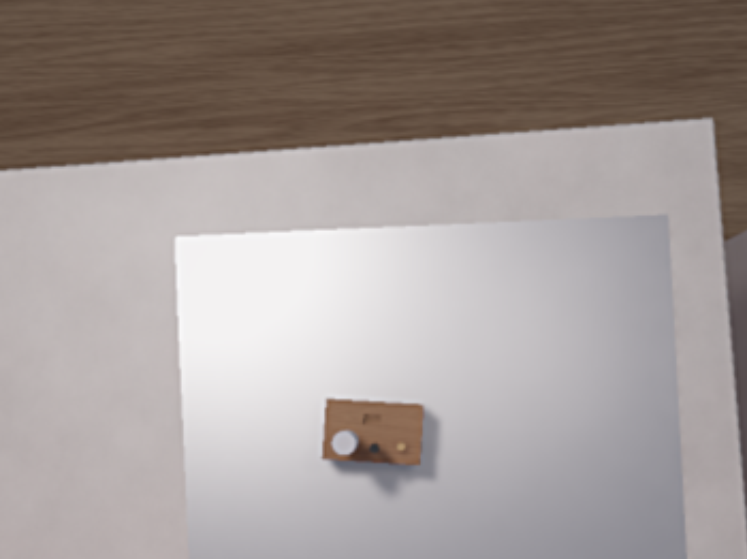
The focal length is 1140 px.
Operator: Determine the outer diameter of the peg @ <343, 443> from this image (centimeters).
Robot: 1.5
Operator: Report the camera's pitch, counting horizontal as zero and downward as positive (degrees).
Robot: 83
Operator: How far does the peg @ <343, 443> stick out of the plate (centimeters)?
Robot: 6.1
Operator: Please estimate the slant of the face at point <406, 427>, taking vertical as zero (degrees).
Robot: 90
